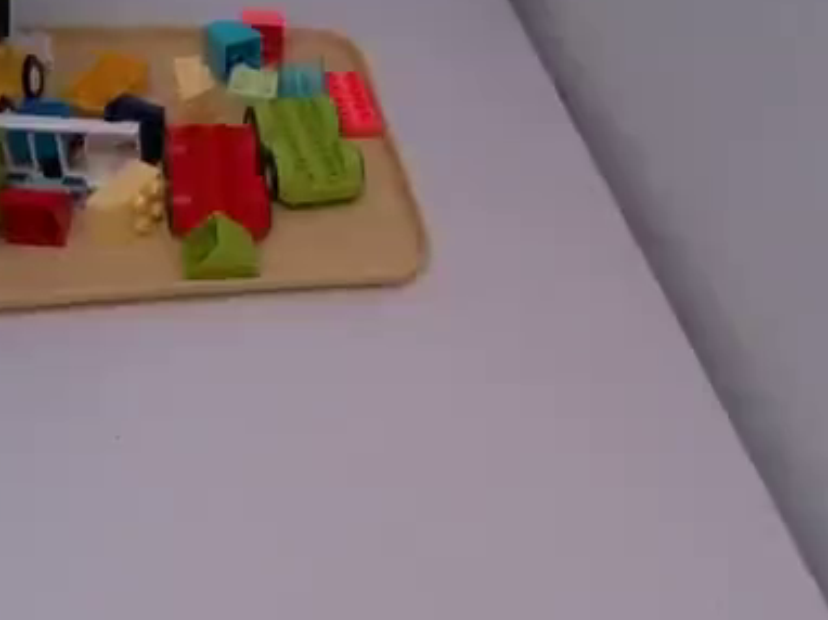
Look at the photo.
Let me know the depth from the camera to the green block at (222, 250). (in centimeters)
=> It's about 48.6 centimeters away.
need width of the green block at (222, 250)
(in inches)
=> Approximately 1.7 inches.
